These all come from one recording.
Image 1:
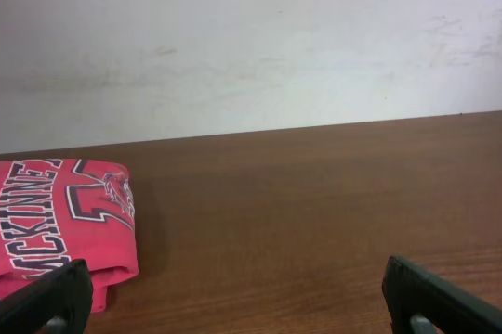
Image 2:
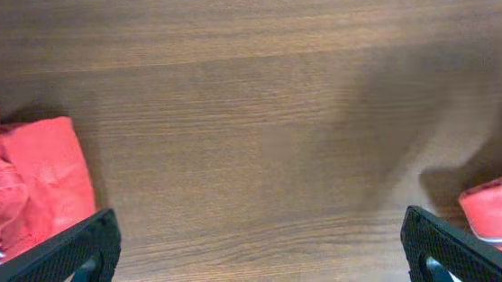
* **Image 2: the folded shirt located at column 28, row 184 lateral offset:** 278 mm to the left
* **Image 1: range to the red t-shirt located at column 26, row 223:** 271 mm
